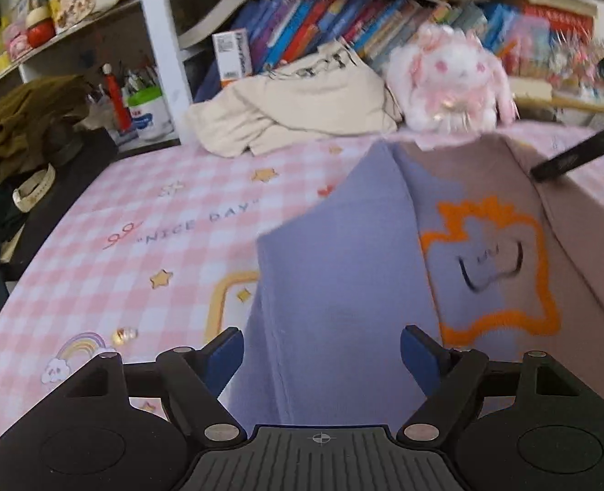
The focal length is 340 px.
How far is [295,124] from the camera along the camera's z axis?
50.7 centimetres

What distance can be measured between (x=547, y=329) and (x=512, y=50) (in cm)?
57.1

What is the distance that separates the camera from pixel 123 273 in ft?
1.11

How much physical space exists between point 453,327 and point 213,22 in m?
0.58

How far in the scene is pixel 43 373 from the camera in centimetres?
24.5

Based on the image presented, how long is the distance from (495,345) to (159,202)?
428mm

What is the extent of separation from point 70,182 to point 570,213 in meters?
0.73

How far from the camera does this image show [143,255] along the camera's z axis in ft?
1.17

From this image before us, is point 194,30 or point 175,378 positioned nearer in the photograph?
point 175,378

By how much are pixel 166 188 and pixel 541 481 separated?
0.51 metres

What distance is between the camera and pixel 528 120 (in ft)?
1.68

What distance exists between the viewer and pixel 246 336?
25.0cm

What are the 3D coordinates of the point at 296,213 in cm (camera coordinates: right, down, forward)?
(-0.7, -3.5, 37.3)

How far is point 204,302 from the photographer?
29.1 centimetres

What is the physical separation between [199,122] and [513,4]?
65.9 centimetres

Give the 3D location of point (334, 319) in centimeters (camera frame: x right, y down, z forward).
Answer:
(2.4, 5.5, 24.9)

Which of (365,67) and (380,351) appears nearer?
(380,351)

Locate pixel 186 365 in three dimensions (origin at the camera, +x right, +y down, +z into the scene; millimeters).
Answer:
(-33, 33, 88)

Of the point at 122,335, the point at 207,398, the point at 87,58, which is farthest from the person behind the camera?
the point at 87,58

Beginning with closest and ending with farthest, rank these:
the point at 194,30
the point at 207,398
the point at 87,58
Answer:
the point at 207,398 < the point at 194,30 < the point at 87,58

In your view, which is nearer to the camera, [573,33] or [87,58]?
[573,33]

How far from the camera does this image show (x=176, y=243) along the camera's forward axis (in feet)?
1.19

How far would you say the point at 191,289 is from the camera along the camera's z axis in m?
0.30
